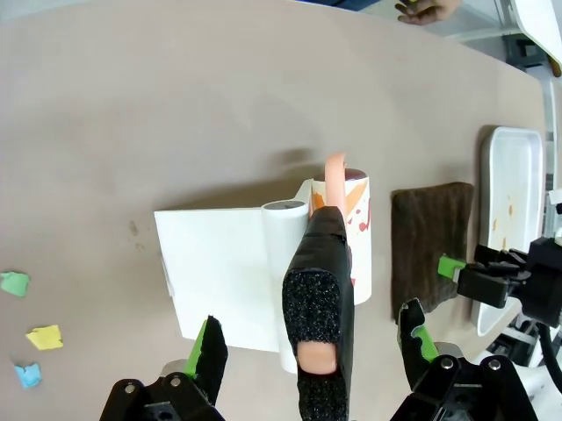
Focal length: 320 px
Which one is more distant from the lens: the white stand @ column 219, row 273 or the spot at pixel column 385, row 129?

spot at pixel column 385, row 129

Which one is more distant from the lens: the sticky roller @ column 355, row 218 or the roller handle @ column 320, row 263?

sticky roller

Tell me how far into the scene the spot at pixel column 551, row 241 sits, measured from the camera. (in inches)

10.1

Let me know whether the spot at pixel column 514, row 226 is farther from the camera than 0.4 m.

Yes.

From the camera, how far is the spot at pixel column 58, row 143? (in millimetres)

171

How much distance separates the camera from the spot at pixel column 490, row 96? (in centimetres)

41.5

